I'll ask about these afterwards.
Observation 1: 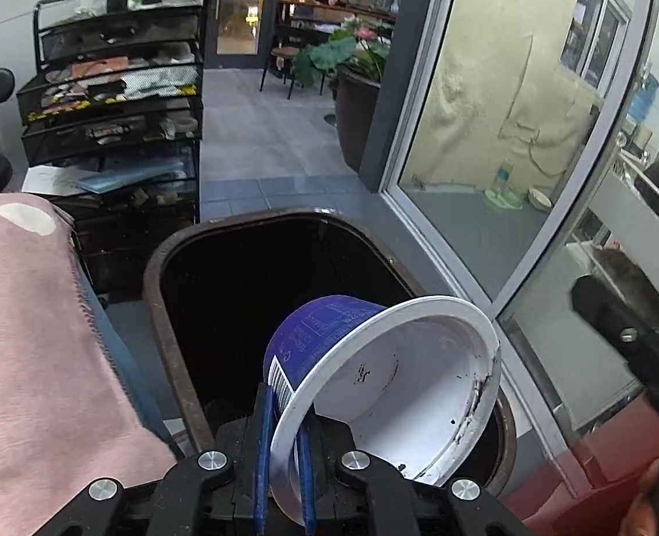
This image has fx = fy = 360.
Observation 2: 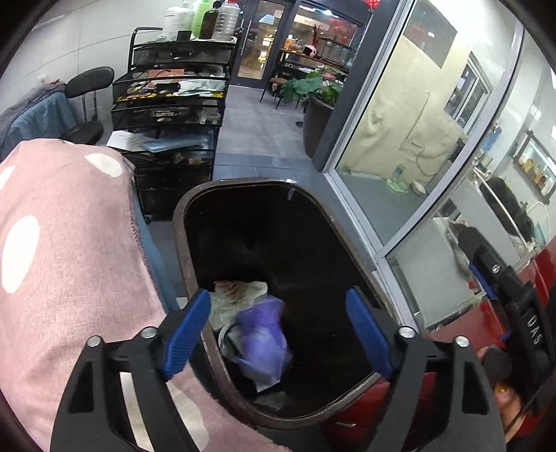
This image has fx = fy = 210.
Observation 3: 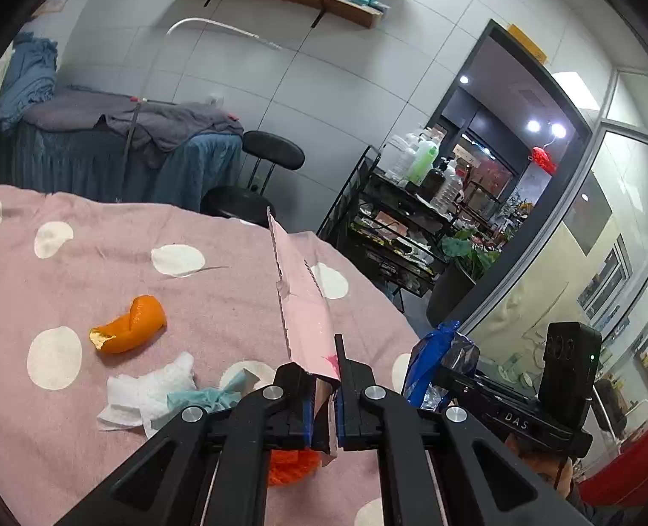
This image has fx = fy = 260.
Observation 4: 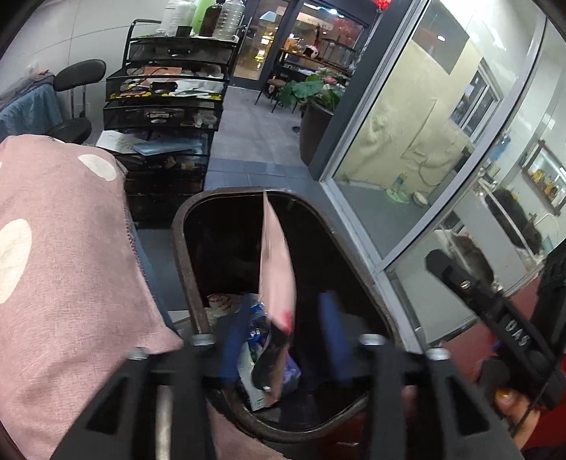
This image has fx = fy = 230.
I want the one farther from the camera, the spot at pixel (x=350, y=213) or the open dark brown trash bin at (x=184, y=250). the spot at pixel (x=350, y=213)
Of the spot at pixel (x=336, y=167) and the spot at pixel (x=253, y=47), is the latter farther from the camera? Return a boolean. true
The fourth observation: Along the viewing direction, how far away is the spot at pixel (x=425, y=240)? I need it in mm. 956 mm
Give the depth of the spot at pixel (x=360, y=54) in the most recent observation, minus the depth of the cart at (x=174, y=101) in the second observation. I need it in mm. 2823 mm
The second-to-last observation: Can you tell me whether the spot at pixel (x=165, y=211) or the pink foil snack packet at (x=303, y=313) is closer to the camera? the pink foil snack packet at (x=303, y=313)
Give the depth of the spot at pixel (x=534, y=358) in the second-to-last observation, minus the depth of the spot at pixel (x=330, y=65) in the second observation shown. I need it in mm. -1297 mm
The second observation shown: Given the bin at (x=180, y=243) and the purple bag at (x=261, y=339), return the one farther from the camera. the purple bag
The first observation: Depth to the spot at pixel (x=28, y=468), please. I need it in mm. 87 mm
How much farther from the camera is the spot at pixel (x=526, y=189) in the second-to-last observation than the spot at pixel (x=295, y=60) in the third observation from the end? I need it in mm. 637 mm
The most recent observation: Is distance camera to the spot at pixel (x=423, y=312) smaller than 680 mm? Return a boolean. false
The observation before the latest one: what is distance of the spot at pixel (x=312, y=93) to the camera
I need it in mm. 1087 mm
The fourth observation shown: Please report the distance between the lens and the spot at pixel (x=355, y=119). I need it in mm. 1297 mm
